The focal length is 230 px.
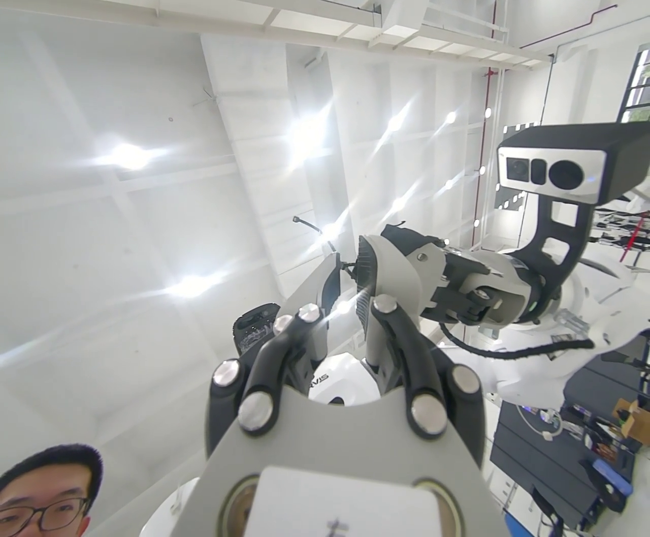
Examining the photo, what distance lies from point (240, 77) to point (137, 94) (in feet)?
2.66

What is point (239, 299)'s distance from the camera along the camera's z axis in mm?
2723

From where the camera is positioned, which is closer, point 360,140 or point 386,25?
point 386,25

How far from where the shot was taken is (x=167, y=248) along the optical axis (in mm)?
2121

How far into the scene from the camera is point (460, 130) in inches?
169.94

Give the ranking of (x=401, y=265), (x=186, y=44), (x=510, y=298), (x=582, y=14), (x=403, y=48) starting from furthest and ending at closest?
1. (x=582, y=14)
2. (x=403, y=48)
3. (x=186, y=44)
4. (x=510, y=298)
5. (x=401, y=265)

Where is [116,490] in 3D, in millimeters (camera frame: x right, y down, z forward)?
(-2342, 2461, 2287)

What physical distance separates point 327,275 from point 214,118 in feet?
8.69

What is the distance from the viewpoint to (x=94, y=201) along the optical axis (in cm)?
176.8

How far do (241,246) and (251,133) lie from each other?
1.16 meters

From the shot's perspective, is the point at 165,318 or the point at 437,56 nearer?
the point at 165,318

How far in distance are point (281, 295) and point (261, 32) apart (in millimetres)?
2528

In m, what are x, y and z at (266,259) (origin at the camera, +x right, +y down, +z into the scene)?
(-0.938, 0.096, 2.714)

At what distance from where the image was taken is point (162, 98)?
6.228 feet

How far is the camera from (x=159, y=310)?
2188mm

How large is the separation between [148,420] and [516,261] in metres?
3.60

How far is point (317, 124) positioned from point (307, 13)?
1010 millimetres

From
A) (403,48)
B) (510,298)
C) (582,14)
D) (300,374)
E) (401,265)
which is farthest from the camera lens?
(582,14)

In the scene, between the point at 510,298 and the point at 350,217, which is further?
the point at 350,217

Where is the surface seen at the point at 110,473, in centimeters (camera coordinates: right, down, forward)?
(-234.5, 222.7, 224.3)

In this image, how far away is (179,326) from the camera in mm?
2360

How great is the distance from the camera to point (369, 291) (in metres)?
0.12

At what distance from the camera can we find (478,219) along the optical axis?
581.7 centimetres
